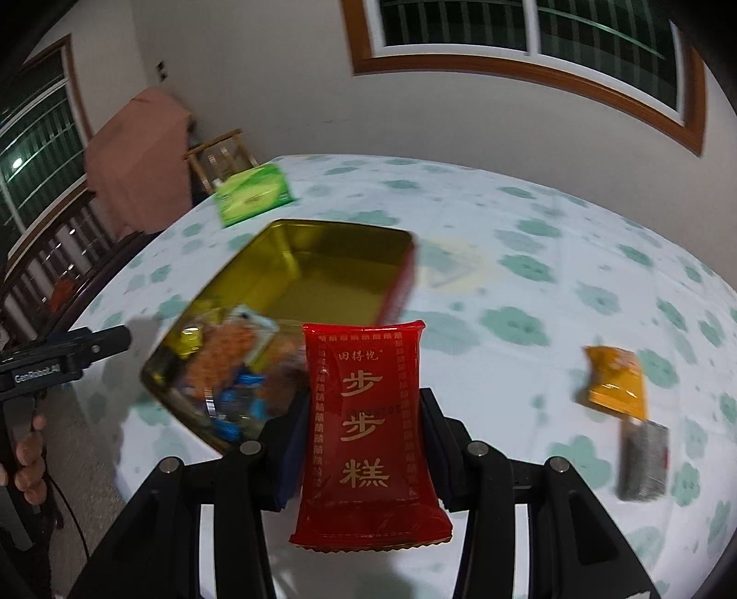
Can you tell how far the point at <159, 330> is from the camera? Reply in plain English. Maybe 0.294 m.
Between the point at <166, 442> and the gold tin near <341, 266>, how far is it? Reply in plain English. Estimated: 0.258 m.
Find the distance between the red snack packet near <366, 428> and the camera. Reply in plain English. The red snack packet near <366, 428> sits about 0.102 m away.
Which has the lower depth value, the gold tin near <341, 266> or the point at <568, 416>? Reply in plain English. The point at <568, 416> is nearer the lens.
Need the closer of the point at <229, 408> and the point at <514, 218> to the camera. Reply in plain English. The nearer one is the point at <229, 408>.
